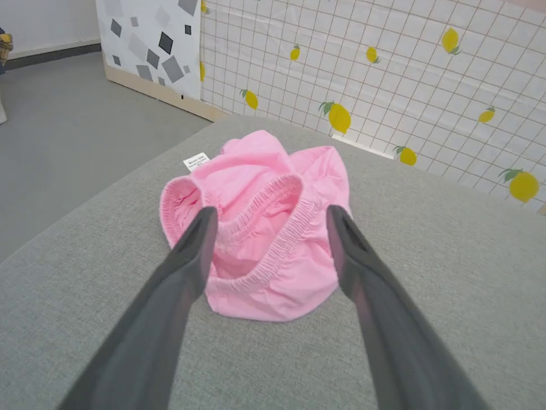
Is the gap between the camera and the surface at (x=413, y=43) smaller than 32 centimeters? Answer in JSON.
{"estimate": false}

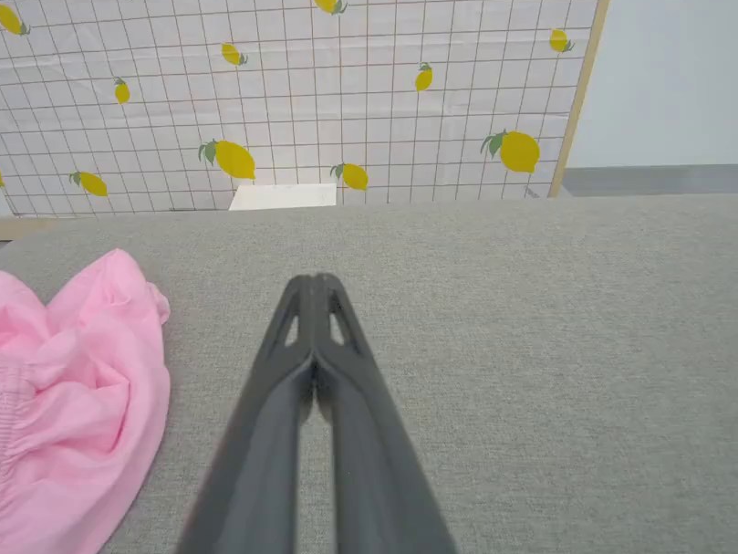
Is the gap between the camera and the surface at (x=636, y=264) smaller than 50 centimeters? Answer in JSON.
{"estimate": true}

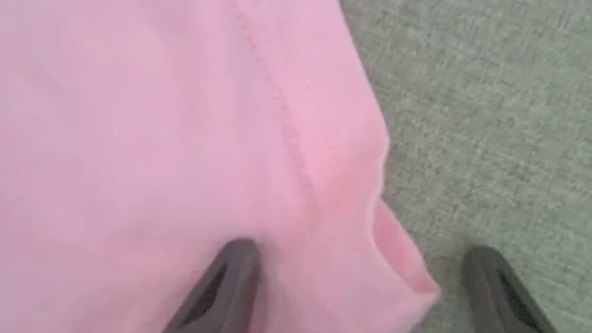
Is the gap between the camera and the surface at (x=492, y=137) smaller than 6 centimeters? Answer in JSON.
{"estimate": false}

